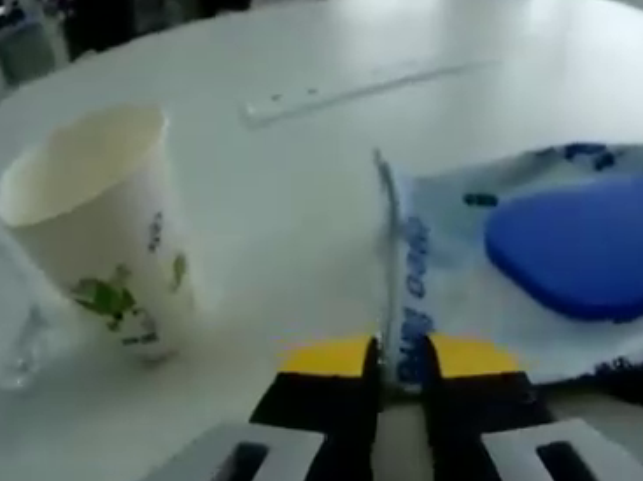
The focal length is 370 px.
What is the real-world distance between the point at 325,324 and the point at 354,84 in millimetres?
242

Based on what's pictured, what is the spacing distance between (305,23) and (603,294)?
23.24 inches

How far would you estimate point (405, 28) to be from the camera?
46.4 centimetres

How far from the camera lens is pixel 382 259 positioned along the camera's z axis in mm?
159

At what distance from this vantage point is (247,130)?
264 mm

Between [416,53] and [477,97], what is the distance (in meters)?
0.139

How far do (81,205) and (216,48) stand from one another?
1.576 ft

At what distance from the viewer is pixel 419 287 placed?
0.132 meters

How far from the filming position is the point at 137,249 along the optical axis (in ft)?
0.334

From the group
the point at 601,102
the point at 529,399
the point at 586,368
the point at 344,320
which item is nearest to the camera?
the point at 529,399

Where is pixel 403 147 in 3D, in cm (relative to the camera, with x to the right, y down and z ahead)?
(5.2, -5.9, 22.6)

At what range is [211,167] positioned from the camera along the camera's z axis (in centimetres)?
23.1

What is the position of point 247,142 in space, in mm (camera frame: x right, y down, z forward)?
(-53, -66, 249)

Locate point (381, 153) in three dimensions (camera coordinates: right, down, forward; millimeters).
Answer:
(36, -54, 223)

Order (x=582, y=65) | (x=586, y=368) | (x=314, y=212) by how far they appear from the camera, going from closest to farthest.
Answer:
1. (x=586, y=368)
2. (x=314, y=212)
3. (x=582, y=65)

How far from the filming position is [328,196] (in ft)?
0.645

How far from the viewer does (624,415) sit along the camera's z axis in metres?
0.088

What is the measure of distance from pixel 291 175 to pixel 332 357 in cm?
13.7

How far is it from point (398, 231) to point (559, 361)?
0.083 meters

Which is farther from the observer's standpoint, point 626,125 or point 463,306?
point 626,125

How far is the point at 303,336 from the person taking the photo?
13.8 centimetres

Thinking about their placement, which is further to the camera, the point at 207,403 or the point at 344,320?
the point at 344,320

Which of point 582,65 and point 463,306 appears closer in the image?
point 463,306
